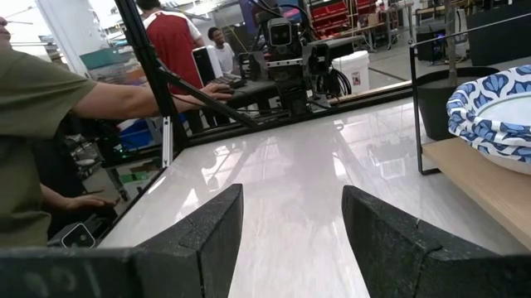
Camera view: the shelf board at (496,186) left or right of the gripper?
Hmm, right.
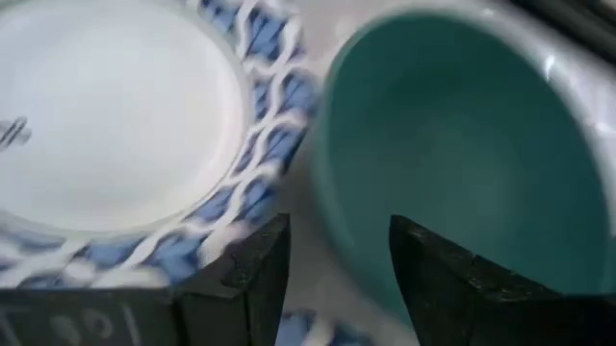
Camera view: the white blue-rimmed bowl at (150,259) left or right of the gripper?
Hmm, left.
